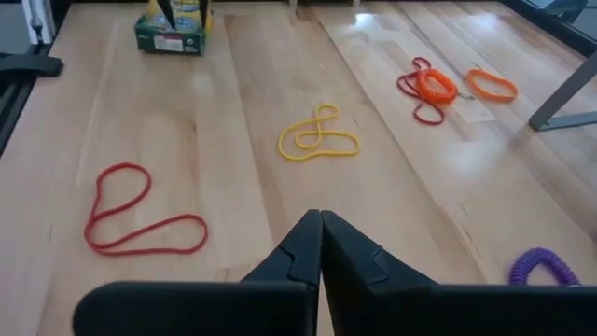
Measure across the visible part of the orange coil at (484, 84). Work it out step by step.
Real span ≈ 6.4 cm
Edge pixels: (465, 77), (516, 96)
Span in the image = sqrt((516 - 465)^2 + (96 - 77)^2) = 54 px
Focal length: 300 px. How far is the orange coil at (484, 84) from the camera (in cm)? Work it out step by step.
Distance from the camera = focal length * real span / span in the image = 300 * 6.4 / 54 = 35.6 cm
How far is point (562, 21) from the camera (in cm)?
48.9
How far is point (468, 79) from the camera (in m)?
0.374
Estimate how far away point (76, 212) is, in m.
0.214
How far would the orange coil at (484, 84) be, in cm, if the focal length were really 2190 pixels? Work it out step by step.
Distance from the camera = focal length * real span / span in the image = 2190 * 6.4 / 54 = 259.6 cm
